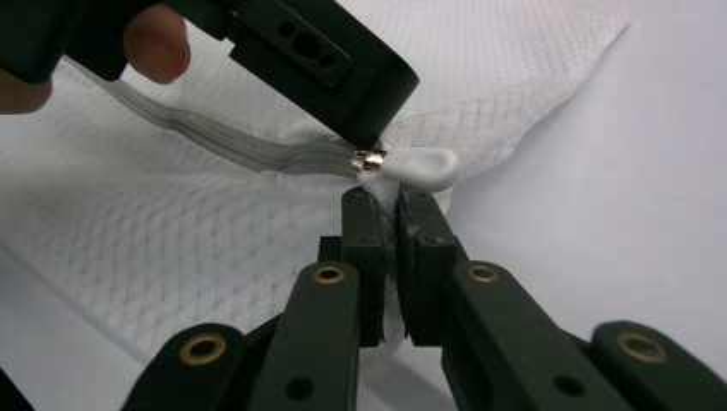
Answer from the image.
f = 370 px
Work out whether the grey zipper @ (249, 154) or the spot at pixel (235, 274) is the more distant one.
grey zipper @ (249, 154)
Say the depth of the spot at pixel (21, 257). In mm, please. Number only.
144
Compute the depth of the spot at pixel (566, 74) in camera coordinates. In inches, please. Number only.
8.8
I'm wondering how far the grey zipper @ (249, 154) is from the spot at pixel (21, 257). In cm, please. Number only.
9.6
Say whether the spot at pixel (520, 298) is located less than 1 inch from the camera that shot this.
No
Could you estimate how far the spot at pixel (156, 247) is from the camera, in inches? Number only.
5.1
